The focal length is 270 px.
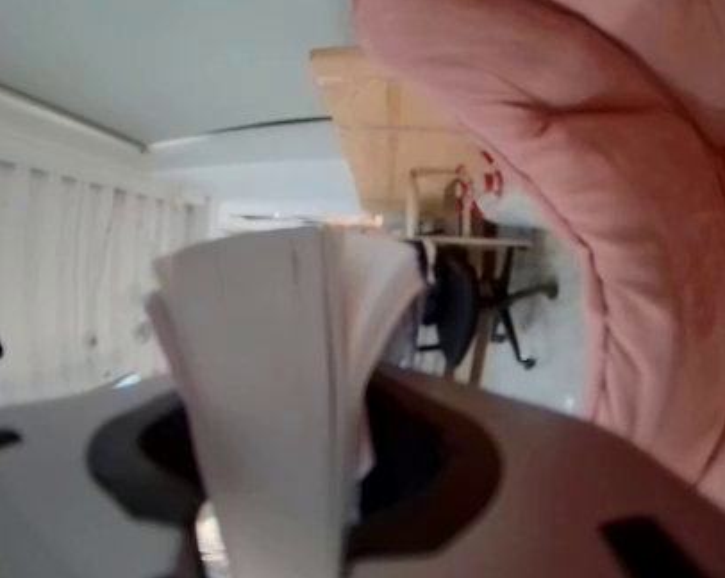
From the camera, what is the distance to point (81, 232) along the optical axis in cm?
120.6

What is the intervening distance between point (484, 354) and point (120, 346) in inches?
114.76

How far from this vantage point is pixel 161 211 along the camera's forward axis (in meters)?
2.00

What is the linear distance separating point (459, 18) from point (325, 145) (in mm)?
1250

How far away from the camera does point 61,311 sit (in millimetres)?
1141

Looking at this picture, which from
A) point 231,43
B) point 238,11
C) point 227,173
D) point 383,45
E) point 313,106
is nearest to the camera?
point 383,45

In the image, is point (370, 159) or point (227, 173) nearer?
point (370, 159)

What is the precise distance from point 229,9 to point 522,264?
1797 mm

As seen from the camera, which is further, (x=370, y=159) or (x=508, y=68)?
(x=370, y=159)

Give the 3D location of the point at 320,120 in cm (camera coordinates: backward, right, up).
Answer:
(-127.2, -19.7, 92.6)

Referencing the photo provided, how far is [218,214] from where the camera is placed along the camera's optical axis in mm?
2593

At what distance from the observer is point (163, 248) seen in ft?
6.95

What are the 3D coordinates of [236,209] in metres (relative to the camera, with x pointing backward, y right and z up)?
(-3.122, -1.641, 1.024)

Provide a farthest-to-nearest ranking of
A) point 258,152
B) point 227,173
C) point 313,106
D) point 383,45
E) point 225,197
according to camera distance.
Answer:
point 225,197 → point 227,173 → point 258,152 → point 313,106 → point 383,45

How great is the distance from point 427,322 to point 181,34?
190.3 centimetres

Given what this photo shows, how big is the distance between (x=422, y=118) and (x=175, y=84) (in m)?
1.06

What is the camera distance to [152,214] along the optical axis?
188.5 cm

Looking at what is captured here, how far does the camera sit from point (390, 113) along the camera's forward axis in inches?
29.91

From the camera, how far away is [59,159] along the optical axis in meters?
0.81

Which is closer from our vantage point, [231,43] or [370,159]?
[231,43]

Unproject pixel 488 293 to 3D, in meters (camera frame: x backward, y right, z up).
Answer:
(-1.648, 0.766, -0.044)

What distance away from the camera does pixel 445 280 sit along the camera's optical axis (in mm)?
1542

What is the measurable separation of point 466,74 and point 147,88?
134.1 centimetres
